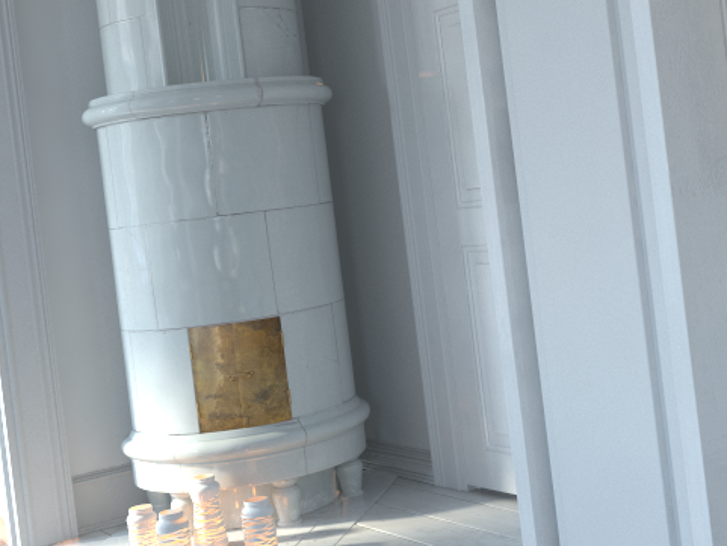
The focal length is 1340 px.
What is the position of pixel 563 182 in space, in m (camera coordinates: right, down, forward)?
(0.26, -0.12, 1.76)

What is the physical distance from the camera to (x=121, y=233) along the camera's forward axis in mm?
4169

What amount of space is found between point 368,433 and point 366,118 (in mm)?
1127

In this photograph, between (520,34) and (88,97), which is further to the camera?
(88,97)

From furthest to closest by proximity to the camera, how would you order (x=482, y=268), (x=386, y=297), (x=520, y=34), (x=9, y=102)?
(x=386, y=297) → (x=9, y=102) → (x=482, y=268) → (x=520, y=34)

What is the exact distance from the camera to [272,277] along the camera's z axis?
4073 mm

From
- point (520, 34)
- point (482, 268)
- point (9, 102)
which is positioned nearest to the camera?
point (520, 34)

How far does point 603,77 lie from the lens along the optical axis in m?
1.66

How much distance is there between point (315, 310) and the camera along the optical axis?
13.7 feet

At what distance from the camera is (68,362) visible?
442cm

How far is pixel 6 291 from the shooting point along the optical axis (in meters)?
4.27

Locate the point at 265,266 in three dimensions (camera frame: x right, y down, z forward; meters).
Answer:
(-0.29, -0.02, 4.06)

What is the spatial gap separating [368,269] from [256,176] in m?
0.77

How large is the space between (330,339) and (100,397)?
0.81m

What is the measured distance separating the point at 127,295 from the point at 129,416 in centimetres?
52

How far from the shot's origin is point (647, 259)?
1662mm

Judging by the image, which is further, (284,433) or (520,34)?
(284,433)

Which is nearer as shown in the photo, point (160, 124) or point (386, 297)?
point (160, 124)

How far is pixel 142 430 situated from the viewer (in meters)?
4.22

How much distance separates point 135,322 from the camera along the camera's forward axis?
4172 millimetres

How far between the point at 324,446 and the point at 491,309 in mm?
668

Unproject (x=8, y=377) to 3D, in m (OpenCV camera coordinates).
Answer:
(-1.08, 0.31, 4.28)

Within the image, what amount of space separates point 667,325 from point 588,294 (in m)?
0.13
